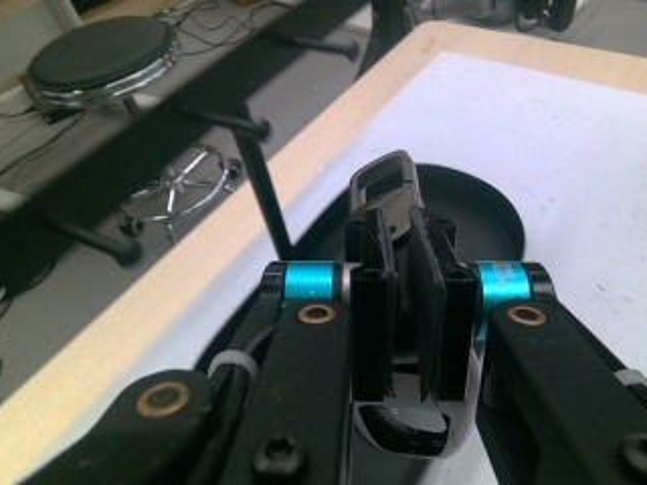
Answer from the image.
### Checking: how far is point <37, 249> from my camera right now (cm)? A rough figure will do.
15 cm

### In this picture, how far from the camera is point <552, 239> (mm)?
332 mm

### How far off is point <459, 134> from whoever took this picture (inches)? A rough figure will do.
17 in

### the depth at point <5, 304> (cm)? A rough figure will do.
125 cm

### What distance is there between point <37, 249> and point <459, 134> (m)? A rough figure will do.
0.38 m

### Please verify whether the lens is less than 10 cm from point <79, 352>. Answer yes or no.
no

